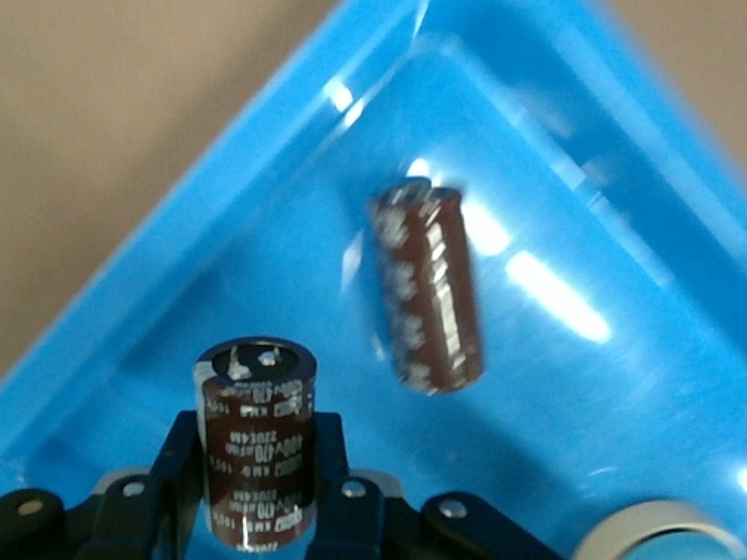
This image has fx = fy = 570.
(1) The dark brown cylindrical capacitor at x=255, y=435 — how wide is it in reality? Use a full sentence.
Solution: The dark brown cylindrical capacitor at x=255, y=435 has a width of 2.7 centimeters.
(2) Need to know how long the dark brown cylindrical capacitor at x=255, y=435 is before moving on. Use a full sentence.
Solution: Measured along its longest side, the dark brown cylindrical capacitor at x=255, y=435 is about 5.2 centimeters.
